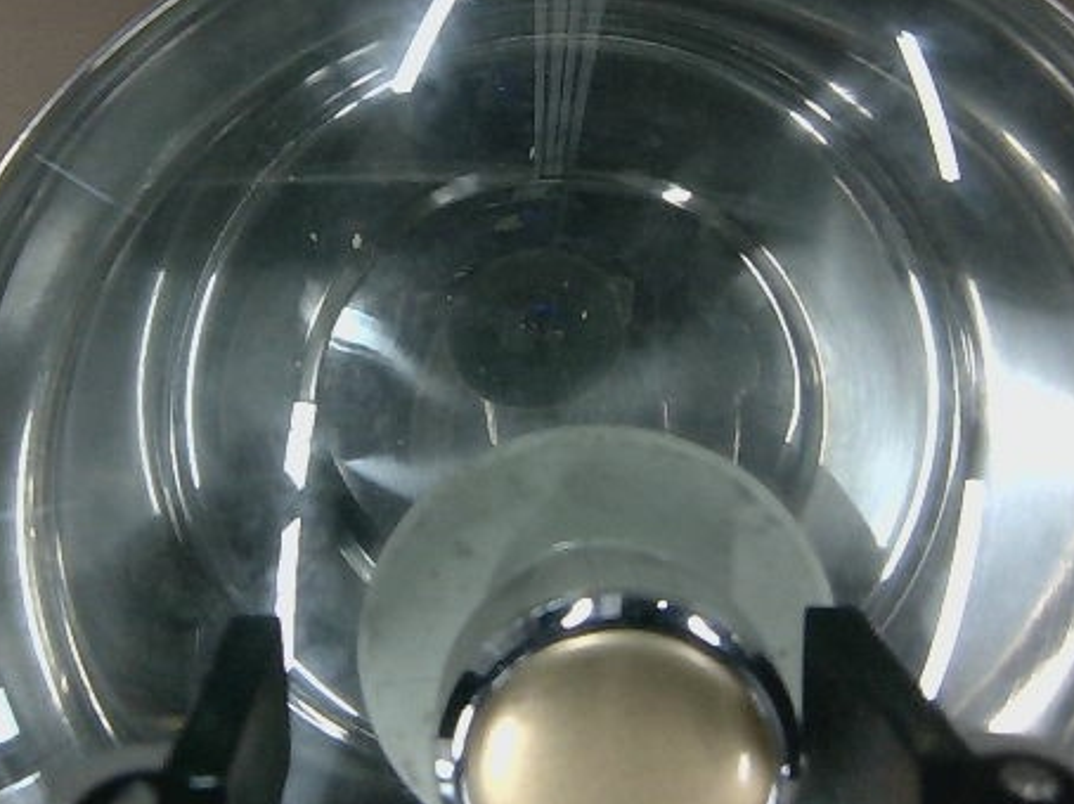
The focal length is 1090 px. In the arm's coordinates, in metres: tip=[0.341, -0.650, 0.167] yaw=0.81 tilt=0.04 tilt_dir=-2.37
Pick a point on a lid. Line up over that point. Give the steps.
Lid: at (914, 211)
Going straight down, the gripper lands at: (542, 661)
Offset right in the image ≈ 0.080 m
Offset up in the image ≈ 0.061 m
Image right, in the arm's axes = (cos(yaw), sin(yaw)) = (cos(0.81), sin(0.81)) = (0.689, 0.724)
Image up, in the arm's axes = (-sin(yaw), cos(yaw)) = (-0.724, 0.689)
Move = offset right * image right + offset up * image up = 0.080 * (0.689, 0.724) + 0.061 * (-0.724, 0.689) = (0.011, 0.100) m
New position = tip + move = (0.341, -0.650) + (0.011, 0.100) = (0.352, -0.550) m
Length of the move = sqrt(0.011^2 + 0.100^2) = 0.101 m
Lined up already (within 0.02 m)? 0.101 >= 0.02, so no
